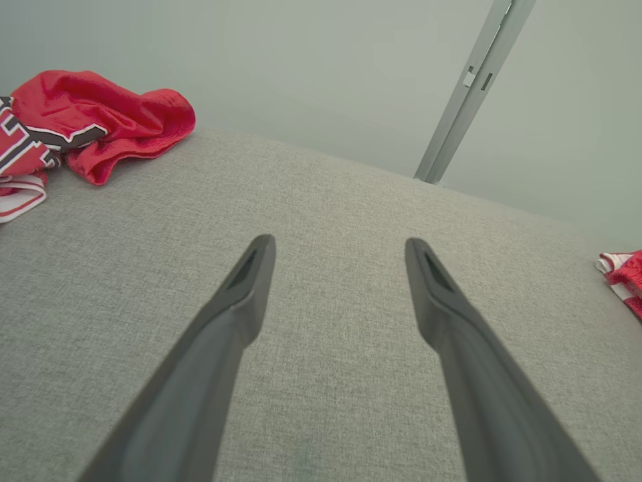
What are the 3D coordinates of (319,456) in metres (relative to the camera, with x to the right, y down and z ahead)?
(0.000, 0.102, 0.154)

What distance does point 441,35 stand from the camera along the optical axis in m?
0.535

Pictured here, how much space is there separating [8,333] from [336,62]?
558mm

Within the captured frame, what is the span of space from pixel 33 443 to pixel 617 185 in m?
1.006

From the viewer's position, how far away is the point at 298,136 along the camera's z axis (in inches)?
25.02

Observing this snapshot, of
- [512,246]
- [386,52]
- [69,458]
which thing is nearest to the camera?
[69,458]

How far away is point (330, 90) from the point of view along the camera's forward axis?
1.908 ft

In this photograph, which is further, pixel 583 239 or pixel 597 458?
pixel 583 239

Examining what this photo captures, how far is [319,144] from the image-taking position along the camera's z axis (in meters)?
0.653

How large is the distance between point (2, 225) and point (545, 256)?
46.1cm

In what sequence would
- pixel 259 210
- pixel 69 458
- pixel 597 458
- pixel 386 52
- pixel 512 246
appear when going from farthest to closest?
pixel 386 52
pixel 512 246
pixel 259 210
pixel 597 458
pixel 69 458

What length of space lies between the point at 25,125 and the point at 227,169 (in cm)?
14.8

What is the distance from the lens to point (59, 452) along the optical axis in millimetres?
131

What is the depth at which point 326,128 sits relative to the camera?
63.1cm

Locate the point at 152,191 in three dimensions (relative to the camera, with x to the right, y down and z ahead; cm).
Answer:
(-13.2, -3.8, 25.5)

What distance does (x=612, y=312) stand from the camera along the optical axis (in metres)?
0.294

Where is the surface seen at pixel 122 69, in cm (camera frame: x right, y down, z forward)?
(-33.1, -28.6, 52.9)

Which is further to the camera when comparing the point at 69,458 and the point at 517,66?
the point at 517,66

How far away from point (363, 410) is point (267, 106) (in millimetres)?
547

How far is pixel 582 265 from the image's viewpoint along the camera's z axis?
346 mm

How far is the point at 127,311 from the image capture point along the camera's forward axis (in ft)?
0.589

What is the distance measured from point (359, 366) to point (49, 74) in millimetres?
336

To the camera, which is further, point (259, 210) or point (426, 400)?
point (259, 210)
